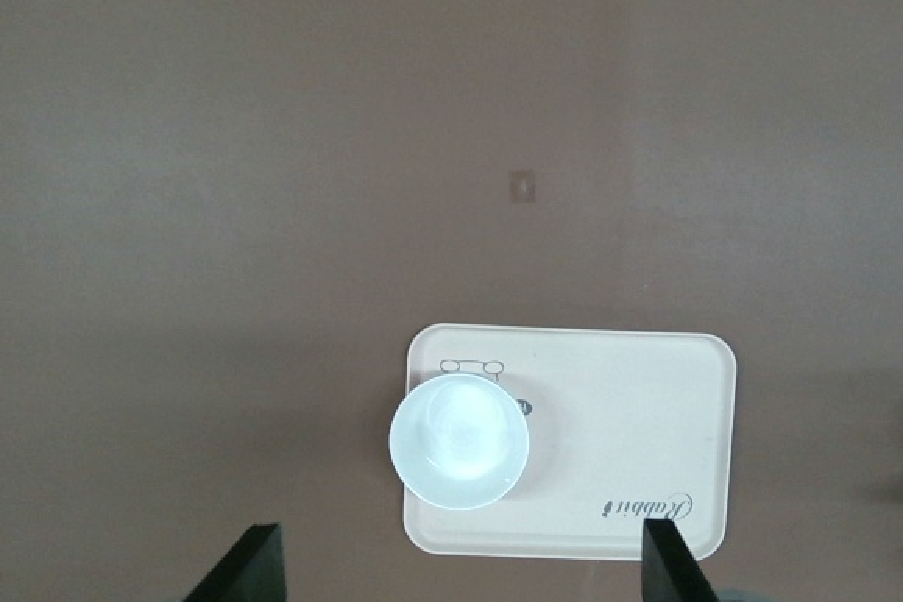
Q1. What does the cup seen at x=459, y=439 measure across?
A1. ~11.8 cm

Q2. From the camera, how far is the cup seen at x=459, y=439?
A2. ~55.5 cm

